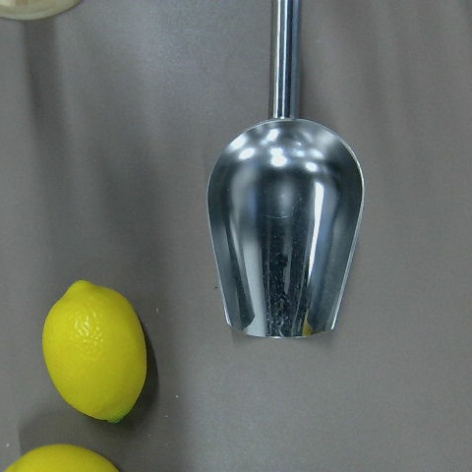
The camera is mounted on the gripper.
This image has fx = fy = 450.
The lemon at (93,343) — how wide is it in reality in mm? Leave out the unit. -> 69
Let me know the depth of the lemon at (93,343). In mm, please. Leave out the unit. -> 276
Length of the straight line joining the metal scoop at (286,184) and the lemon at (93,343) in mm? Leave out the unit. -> 154
